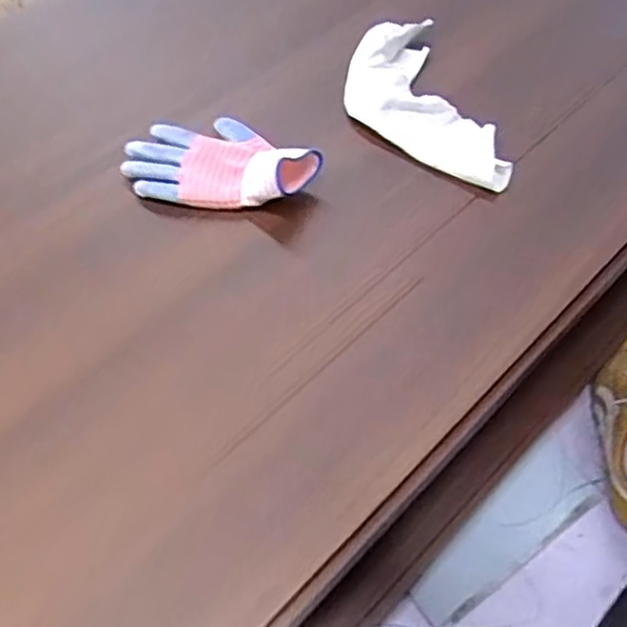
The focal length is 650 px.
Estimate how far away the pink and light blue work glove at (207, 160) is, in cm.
63.3
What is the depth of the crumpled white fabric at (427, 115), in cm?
67.8
